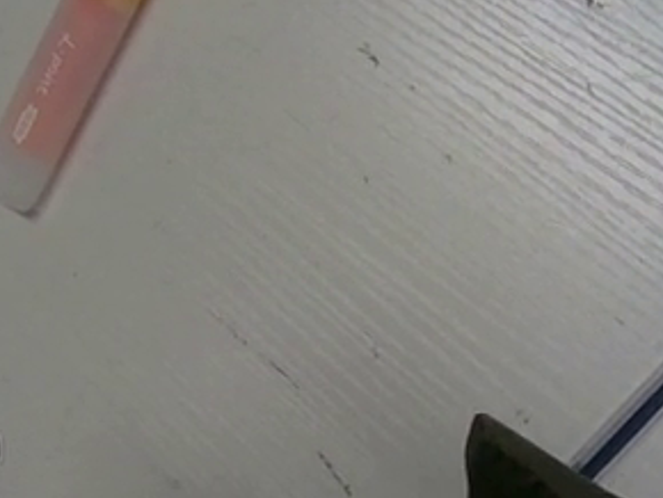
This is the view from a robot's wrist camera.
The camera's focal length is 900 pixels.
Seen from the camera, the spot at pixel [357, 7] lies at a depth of 27.7 cm.
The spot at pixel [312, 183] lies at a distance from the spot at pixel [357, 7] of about 5.4 cm.
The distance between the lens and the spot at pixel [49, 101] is 28.9 cm.
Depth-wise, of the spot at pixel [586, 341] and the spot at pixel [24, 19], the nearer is the spot at pixel [586, 341].
